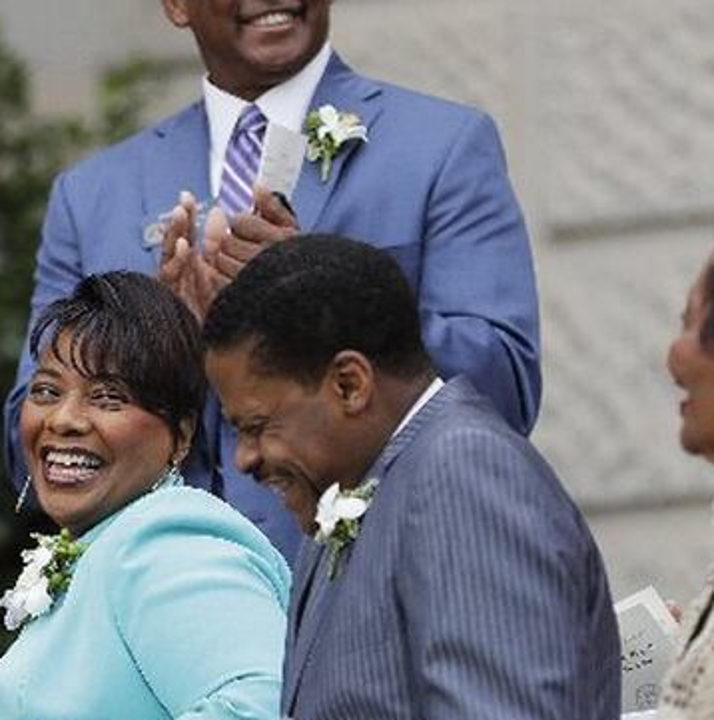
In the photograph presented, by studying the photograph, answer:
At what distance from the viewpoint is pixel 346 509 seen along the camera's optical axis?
9077 mm

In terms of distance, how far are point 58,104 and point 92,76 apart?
12.9 inches

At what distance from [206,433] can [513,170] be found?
150 inches

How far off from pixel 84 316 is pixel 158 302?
0.11 metres

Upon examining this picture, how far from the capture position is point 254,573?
1018 cm

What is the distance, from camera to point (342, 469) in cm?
924

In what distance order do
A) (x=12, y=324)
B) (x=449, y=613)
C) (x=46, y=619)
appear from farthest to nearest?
(x=12, y=324) > (x=46, y=619) > (x=449, y=613)

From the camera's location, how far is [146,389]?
35.1ft

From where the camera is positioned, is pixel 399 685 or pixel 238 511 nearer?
pixel 399 685

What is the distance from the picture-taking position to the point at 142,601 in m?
10.1

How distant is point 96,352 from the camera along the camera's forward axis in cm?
1069

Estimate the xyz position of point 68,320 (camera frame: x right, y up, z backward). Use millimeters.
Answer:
(-424, 59, -10786)

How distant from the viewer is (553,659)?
8.57 meters

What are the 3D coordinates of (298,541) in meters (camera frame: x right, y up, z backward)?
(-0.09, -0.28, -11.19)

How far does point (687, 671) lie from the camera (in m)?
8.21

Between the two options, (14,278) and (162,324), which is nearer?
(162,324)

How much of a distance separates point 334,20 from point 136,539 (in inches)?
209

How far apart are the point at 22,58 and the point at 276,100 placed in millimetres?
5355

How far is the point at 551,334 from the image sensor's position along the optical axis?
1488cm

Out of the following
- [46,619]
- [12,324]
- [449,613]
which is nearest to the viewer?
[449,613]

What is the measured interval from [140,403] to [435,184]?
0.79m

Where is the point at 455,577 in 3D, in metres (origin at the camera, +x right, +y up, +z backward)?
(0.12, -0.26, -8.62)

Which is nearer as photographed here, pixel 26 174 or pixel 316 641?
pixel 316 641
